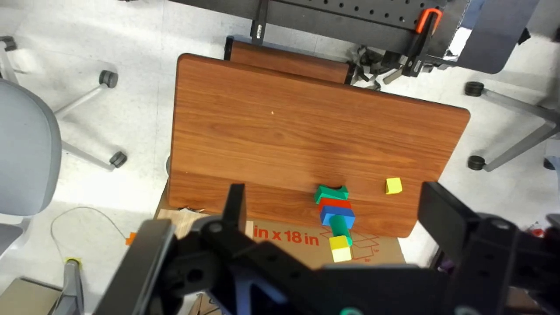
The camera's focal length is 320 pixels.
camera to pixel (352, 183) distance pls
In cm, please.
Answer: 73.0 cm
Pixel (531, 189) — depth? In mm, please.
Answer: 1695 mm
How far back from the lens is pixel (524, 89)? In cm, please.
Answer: 144.4 cm
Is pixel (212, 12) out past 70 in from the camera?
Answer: No
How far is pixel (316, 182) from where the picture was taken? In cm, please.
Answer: 72.4 cm
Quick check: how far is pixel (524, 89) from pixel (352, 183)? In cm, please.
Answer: 123.3 cm
